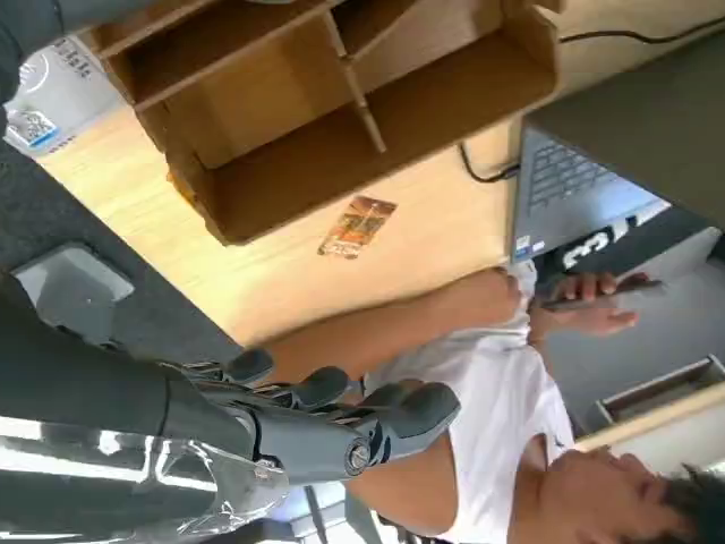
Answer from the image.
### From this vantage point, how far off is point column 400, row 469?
About 636 millimetres

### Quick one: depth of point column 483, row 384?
About 739 millimetres

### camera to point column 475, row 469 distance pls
About 677 millimetres

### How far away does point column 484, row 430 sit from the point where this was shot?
About 709 millimetres

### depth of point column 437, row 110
About 284 millimetres

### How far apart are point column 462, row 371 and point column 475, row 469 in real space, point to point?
About 135 millimetres

